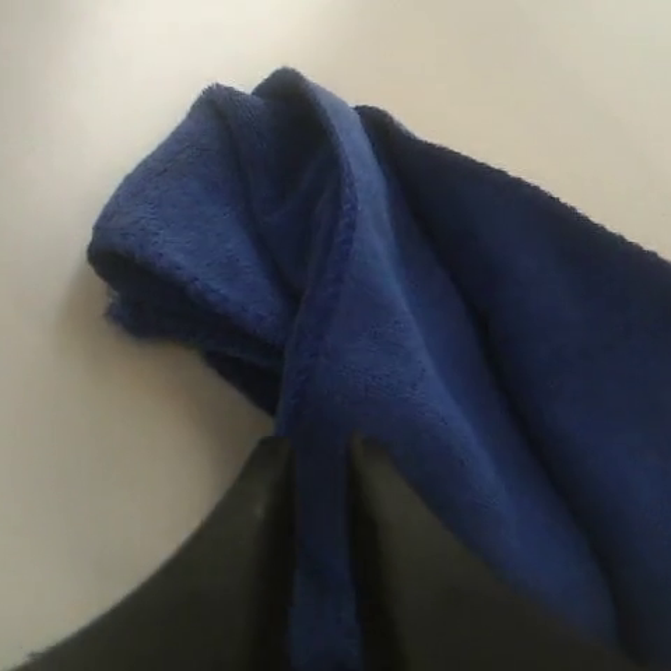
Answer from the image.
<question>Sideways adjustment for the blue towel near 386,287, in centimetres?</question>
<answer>About 1.6 centimetres to the right.</answer>
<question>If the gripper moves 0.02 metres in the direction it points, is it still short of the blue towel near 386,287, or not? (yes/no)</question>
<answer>Yes</answer>
